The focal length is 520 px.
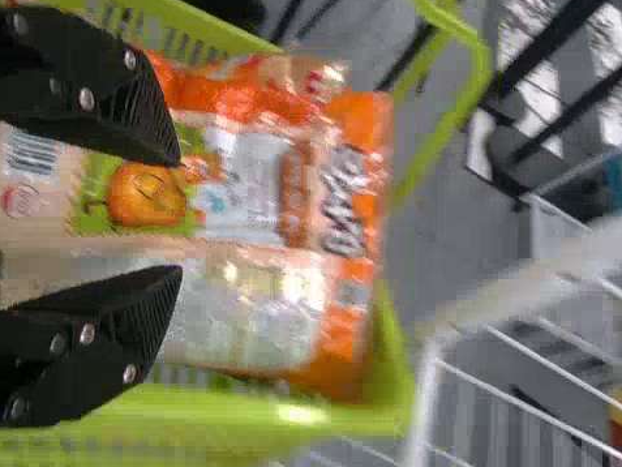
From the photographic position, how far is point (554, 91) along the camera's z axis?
250.3 cm

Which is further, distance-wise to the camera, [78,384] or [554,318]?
[554,318]

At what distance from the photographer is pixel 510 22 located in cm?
267.3

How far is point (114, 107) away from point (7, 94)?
0.111ft

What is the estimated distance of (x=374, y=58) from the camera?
201.2 cm

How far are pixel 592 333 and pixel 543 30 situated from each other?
3.578 feet

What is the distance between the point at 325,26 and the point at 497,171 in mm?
883

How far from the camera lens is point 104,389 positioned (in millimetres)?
133

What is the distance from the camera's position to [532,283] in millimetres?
221

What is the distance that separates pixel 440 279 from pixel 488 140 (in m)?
0.736

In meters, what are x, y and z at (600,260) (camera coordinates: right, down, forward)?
(0.114, 0.011, 0.194)

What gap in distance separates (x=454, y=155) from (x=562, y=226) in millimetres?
492

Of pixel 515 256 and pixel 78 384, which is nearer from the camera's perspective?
pixel 78 384

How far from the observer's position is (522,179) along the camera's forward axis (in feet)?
6.470

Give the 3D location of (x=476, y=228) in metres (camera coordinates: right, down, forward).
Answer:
(0.592, -0.016, 1.794)

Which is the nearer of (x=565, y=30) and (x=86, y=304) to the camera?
(x=86, y=304)

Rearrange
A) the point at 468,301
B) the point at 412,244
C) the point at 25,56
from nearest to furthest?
the point at 25,56, the point at 468,301, the point at 412,244

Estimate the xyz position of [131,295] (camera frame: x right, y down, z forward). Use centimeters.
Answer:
(-4.8, 1.7, 14.3)

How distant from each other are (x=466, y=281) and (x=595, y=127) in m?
1.518

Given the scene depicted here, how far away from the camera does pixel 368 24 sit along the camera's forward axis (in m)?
2.096

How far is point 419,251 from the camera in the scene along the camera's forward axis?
1.634 m

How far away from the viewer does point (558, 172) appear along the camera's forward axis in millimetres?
2110

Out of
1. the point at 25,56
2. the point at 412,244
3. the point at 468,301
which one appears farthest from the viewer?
the point at 412,244
